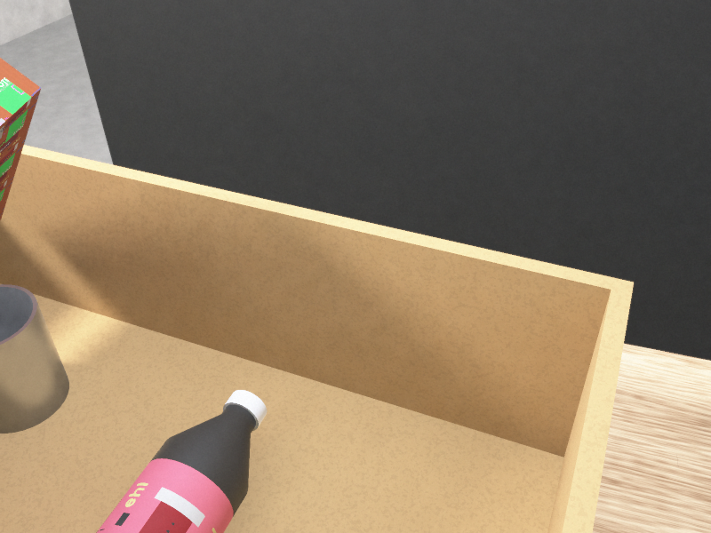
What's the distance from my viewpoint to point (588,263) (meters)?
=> 0.977
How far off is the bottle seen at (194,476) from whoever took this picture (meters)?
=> 0.444
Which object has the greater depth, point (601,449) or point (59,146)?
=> point (59,146)
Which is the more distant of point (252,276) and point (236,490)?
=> point (252,276)
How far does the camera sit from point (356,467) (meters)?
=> 0.523
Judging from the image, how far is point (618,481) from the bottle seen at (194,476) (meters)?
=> 0.304
